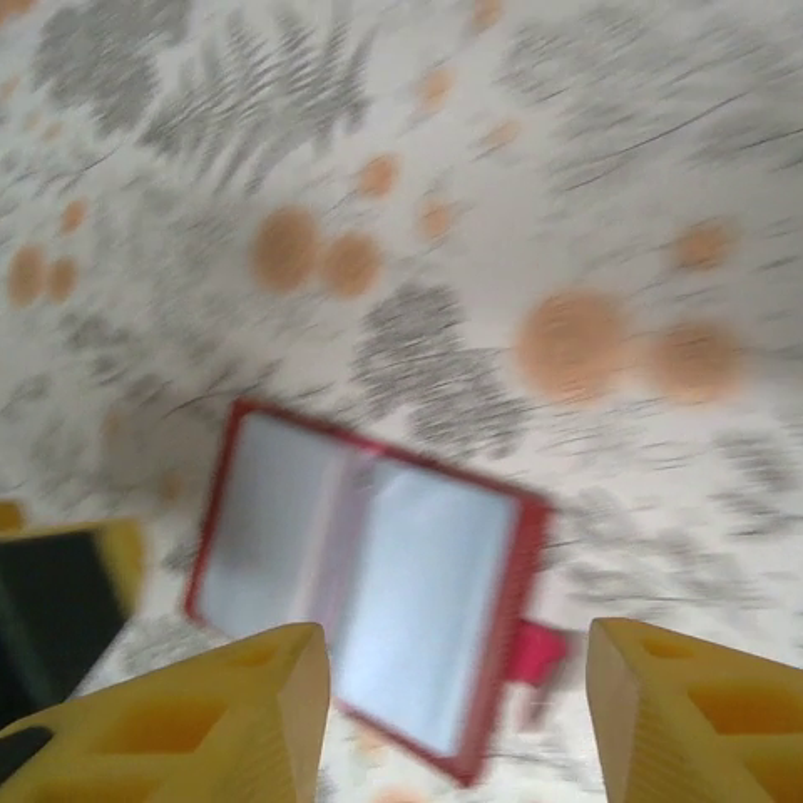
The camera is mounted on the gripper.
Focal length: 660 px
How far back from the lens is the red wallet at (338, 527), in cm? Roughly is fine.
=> 26
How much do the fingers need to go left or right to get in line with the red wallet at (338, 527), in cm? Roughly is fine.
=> left by 4
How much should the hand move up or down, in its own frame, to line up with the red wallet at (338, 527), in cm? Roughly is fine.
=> down by 8
